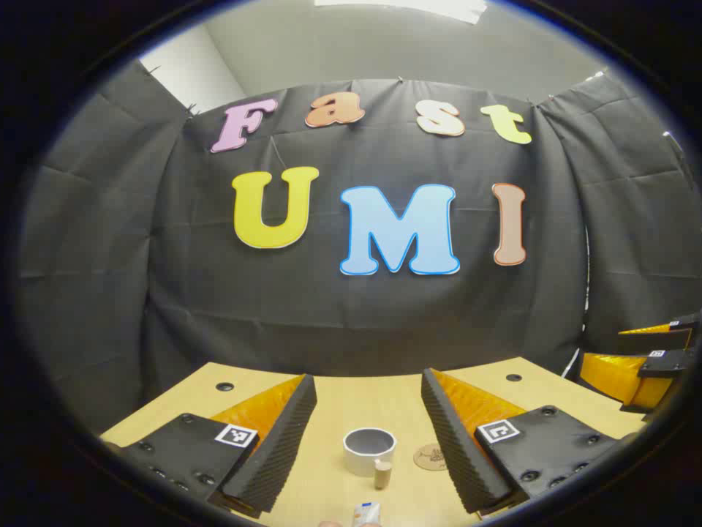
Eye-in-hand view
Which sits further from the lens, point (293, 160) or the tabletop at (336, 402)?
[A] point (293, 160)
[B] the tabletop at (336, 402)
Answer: [A]
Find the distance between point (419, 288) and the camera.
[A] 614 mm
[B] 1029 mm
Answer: [A]
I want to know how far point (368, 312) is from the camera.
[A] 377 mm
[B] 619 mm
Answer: [B]
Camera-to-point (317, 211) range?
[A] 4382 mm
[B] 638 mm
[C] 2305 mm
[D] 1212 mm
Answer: [B]
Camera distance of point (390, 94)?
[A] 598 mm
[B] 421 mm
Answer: [A]
